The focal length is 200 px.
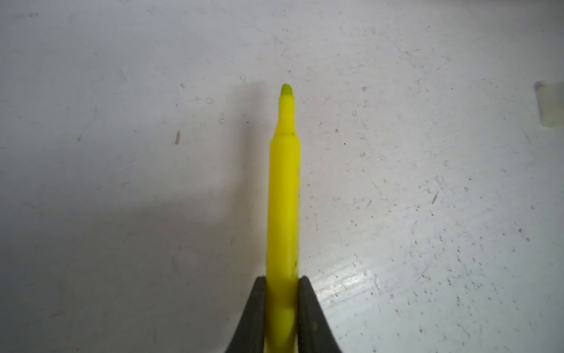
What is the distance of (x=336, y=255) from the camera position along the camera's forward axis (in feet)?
0.430

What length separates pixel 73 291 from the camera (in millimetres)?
103

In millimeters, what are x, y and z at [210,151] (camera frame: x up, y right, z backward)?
(12, -44, -124)

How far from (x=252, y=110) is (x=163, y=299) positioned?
0.381 ft

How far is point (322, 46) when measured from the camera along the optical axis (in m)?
0.149

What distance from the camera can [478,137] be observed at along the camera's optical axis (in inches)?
6.61

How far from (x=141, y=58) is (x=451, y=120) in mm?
233

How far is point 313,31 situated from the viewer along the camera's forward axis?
15.0 centimetres

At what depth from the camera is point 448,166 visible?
158 mm

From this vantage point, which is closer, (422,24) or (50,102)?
(50,102)

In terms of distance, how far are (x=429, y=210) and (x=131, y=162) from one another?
204mm

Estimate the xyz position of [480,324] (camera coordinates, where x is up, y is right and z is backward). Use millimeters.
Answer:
(-105, 147, -146)

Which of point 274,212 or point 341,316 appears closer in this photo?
point 274,212

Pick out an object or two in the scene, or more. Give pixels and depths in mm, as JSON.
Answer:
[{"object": "yellow pen", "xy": [282, 199], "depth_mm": 87}]

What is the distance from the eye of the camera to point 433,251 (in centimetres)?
14.6

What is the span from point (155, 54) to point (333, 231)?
0.514ft

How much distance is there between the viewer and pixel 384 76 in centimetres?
15.7

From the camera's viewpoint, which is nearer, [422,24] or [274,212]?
[274,212]
